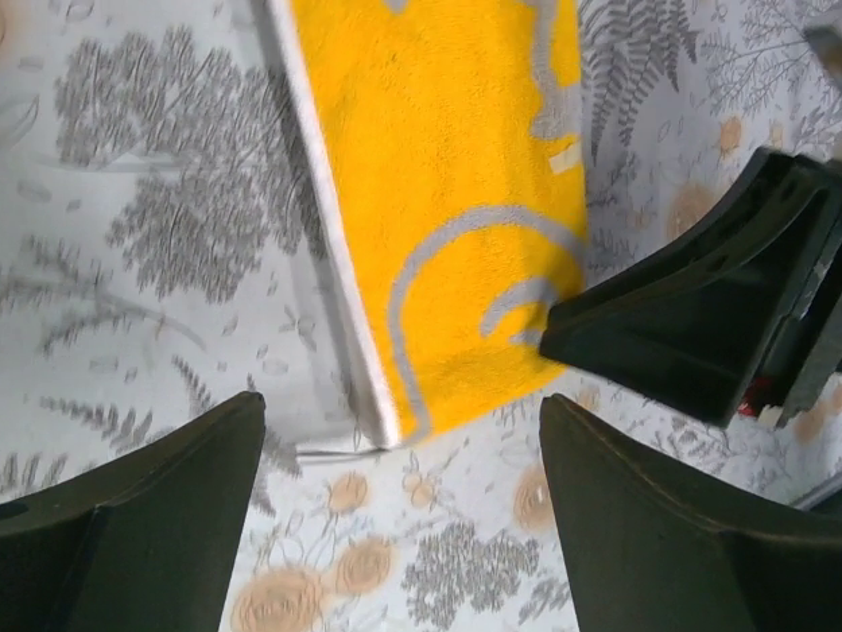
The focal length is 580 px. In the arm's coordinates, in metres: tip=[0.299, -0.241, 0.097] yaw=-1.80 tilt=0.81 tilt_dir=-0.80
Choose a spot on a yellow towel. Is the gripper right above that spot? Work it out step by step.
Yellow towel: at (434, 81)
Where the gripper would land: (290, 334)
Error right in the picture ≈ 0.053 m
Error up in the picture ≈ 0.094 m
Picture right, in the arm's axes = (cos(yaw), sin(yaw)) = (cos(-1.80), sin(-1.80)) = (-0.227, -0.974)
Picture up, in the arm's axes = (-sin(yaw), cos(yaw)) = (0.974, -0.227)
Move = error right · picture right + error up · picture up = 0.053 · (-0.227, -0.974) + 0.094 · (0.974, -0.227) = (0.080, -0.073) m
New position = tip + move = (0.299, -0.241) + (0.080, -0.073) = (0.379, -0.314) m
Distance to move = √(0.080² + (-0.073)²) = 0.108 m
Lined up (within 0.02 m)? 0.108 ≥ 0.02, so no
